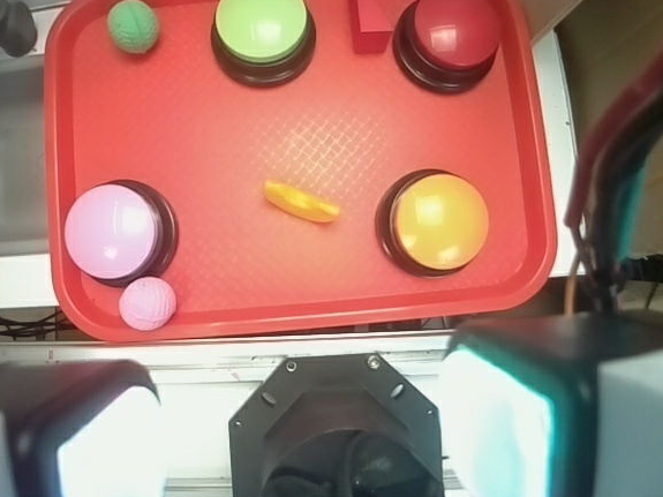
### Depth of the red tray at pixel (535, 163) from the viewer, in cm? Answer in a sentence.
The z-distance from the camera to the red tray at pixel (535, 163) is 32.5 cm.

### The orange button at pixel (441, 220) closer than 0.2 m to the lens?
no

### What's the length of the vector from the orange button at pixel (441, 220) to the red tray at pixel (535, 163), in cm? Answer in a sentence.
Measured point to point, the orange button at pixel (441, 220) and the red tray at pixel (535, 163) are 11.1 cm apart.

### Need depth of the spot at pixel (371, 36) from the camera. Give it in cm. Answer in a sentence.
Measured from the camera, the spot at pixel (371, 36) is 31.0 cm away.

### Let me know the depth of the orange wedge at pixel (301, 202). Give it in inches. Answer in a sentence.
The distance from the camera to the orange wedge at pixel (301, 202) is 11.5 in.

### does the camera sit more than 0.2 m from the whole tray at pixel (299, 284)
yes

